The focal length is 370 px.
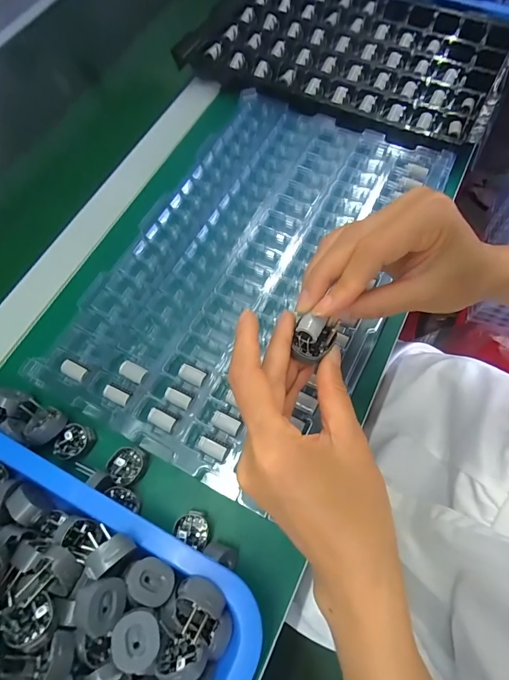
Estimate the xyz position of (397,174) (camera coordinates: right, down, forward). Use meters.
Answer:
(0.139, -0.161, 0.356)

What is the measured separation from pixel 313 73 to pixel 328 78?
0.058 feet

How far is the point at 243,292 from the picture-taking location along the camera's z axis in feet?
1.07

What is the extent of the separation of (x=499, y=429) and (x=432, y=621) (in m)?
0.19

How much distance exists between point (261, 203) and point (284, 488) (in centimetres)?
28.0

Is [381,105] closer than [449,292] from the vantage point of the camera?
No

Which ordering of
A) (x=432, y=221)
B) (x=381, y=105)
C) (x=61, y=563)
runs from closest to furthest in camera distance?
(x=432, y=221)
(x=61, y=563)
(x=381, y=105)

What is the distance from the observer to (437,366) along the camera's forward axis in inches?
18.60

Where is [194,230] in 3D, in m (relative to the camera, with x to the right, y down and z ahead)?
(-0.055, -0.102, 0.349)

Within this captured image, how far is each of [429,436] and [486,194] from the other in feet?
3.26

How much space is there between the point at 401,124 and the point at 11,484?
47.5cm

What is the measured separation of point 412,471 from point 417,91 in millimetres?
414

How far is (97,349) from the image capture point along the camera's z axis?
314 millimetres

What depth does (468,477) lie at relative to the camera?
331 millimetres

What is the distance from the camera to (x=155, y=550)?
237 mm

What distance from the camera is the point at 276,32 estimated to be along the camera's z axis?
451 mm

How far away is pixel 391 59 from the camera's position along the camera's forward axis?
0.41 m

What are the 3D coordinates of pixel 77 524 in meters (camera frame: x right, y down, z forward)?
(-0.119, 0.124, 0.251)

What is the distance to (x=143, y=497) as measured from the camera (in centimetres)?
28.1

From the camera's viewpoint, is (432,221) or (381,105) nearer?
(432,221)

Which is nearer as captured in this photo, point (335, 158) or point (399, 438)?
point (335, 158)

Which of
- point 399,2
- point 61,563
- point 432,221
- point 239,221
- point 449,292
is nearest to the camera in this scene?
point 432,221

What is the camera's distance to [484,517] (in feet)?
1.00
